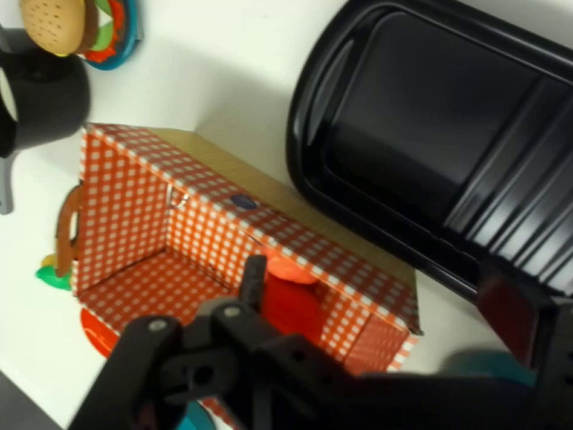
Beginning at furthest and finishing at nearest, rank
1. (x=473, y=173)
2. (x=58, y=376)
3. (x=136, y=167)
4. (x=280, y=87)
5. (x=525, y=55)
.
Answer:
(x=58, y=376), (x=136, y=167), (x=280, y=87), (x=473, y=173), (x=525, y=55)

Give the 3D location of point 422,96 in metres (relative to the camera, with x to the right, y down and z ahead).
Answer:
(0.087, -0.076, 0.284)

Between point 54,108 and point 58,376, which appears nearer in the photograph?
point 54,108

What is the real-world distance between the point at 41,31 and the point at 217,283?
259mm

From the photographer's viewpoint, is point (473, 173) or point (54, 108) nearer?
point (473, 173)

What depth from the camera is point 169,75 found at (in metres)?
0.38

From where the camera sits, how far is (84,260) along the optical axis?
14.85 inches

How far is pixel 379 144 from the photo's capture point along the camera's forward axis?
1.016 feet

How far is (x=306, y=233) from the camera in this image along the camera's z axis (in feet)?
0.95

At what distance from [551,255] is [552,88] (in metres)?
0.10

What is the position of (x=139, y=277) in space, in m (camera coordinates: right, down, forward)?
(-0.140, 0.059, 0.421)

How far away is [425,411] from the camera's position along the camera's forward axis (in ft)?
0.28

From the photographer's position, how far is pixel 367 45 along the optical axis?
0.29 metres

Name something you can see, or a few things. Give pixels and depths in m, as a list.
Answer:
- tray [460, 144]: 0.283 m
- checked box [206, 228]: 0.414 m

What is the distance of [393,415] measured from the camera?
7.6 cm

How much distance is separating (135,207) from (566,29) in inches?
13.09

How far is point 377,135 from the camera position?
0.31 meters

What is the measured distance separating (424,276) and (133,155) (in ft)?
0.73
